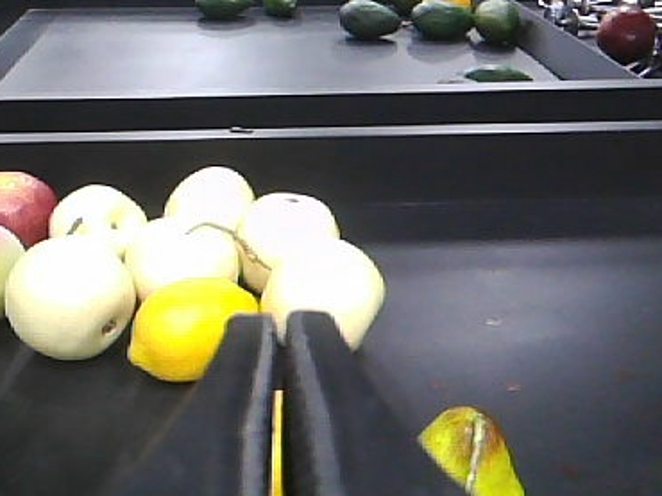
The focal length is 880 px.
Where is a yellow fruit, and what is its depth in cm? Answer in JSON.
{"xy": [179, 323], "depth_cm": 56.6}
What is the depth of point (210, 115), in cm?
92.0
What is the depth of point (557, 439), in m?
0.54
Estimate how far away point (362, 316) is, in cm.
58.3
